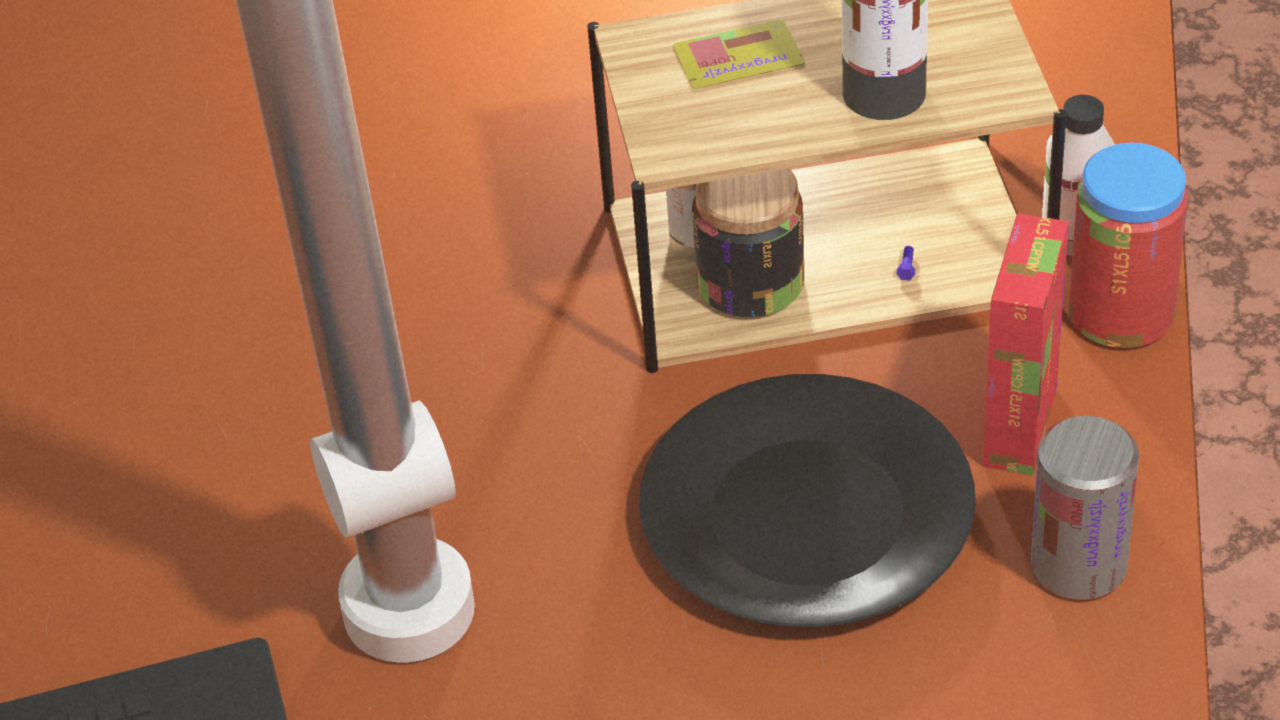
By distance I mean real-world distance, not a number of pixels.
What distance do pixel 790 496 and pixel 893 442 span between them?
3.43 inches

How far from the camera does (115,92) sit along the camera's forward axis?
2.338m

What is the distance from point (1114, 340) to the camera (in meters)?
2.052

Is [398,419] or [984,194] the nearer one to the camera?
[398,419]

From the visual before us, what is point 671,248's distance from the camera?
2152 millimetres

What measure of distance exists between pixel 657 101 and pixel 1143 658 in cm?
52.5

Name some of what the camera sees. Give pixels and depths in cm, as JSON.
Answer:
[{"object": "plate", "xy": [807, 500], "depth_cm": 197.3}, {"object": "bolt", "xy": [906, 264], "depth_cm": 210.9}]

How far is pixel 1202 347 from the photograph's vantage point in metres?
3.107

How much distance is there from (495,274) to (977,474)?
1.379 feet

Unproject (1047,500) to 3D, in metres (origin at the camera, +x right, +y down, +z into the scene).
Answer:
(0.271, 0.093, 1.845)

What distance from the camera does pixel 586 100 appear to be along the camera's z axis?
7.532 ft

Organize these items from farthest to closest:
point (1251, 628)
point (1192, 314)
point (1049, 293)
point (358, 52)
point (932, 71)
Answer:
1. point (1192, 314)
2. point (1251, 628)
3. point (358, 52)
4. point (932, 71)
5. point (1049, 293)

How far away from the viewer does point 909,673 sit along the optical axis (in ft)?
6.123

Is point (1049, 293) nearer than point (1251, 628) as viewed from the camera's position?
Yes

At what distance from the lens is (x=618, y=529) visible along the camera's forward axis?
1.970 m

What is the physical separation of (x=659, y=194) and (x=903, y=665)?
0.497m

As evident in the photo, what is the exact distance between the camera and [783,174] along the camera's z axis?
2.056m

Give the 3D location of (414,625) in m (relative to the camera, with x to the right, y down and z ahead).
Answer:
(-0.152, 0.179, 1.875)
